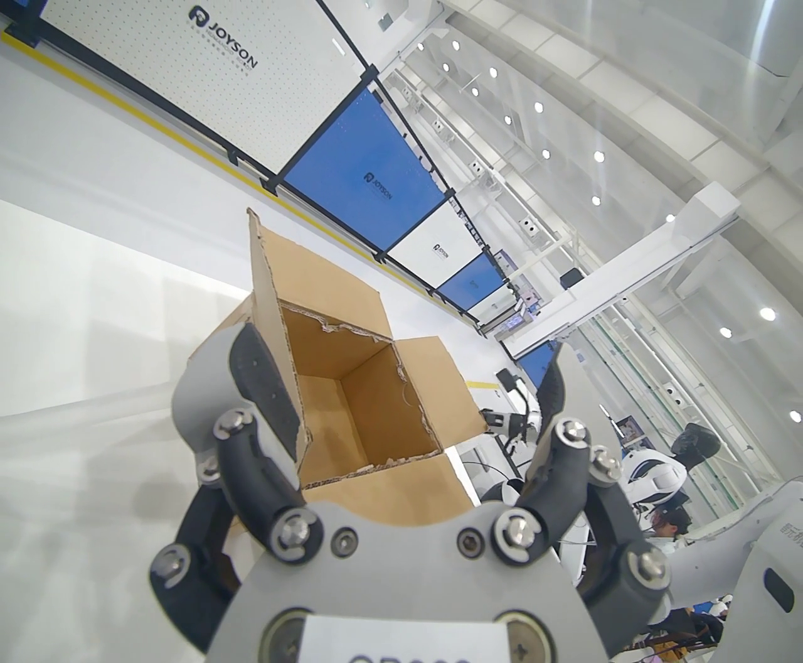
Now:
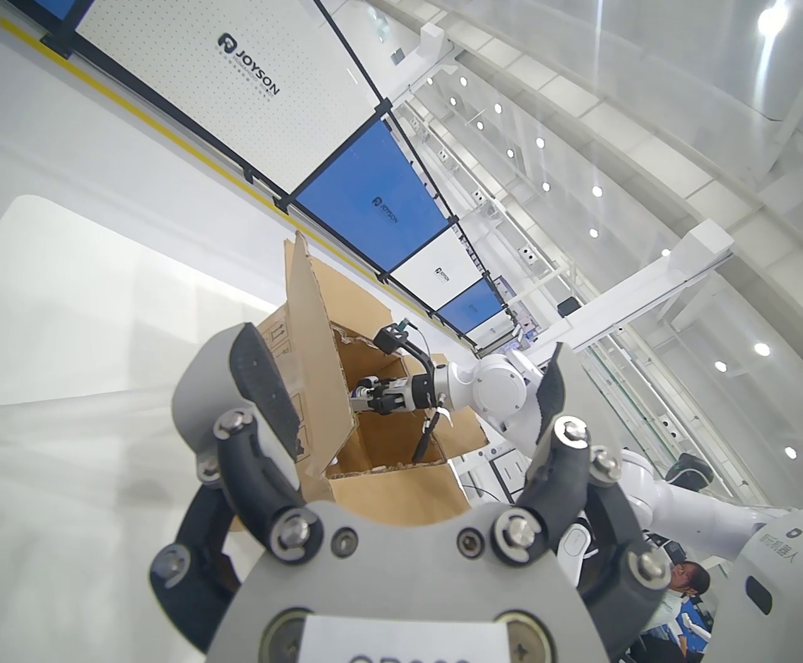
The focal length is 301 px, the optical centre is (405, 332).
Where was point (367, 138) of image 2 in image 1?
[354, 110]
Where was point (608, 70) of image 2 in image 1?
[607, 26]
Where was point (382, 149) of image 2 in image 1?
[372, 122]
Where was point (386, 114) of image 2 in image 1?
[374, 83]
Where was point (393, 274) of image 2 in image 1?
[390, 252]
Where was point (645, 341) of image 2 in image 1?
[649, 310]
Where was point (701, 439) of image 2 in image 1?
[705, 406]
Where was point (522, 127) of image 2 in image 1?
[519, 92]
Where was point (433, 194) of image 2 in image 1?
[428, 168]
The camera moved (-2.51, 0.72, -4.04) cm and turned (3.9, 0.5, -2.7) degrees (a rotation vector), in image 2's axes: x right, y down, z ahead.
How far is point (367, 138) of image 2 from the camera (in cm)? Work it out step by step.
In image 1: (354, 110)
Lens distortion: small
Corrected for the turn = (354, 110) rotated by (-3.9, -0.5, 2.7) degrees = (363, 138)
Parallax in x = 363 - 367 = -4 px, too small to triangulate
Depth ~ 224.4 cm
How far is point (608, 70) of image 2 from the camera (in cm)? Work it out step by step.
In image 1: (607, 26)
Lens distortion: too large to triangulate
Depth ~ 437.9 cm
